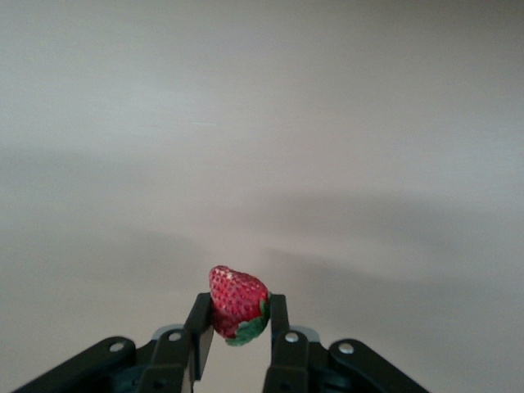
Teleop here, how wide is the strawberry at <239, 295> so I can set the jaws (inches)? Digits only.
1.0
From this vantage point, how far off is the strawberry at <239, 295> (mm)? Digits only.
147
